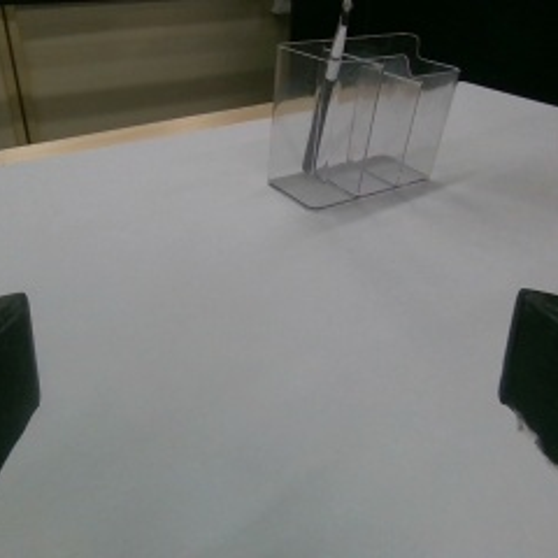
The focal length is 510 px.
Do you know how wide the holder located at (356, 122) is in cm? 13.2
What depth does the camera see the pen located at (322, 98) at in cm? 31.5
